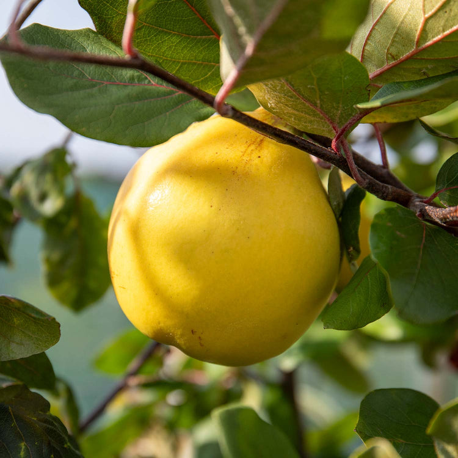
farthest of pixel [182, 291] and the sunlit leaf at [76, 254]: The sunlit leaf at [76, 254]
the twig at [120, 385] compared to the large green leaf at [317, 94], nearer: The large green leaf
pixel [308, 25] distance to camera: 20.2cm
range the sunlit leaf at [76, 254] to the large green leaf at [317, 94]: 23.4cm
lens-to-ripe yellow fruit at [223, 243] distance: 24.2cm
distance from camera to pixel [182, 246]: 24.4cm
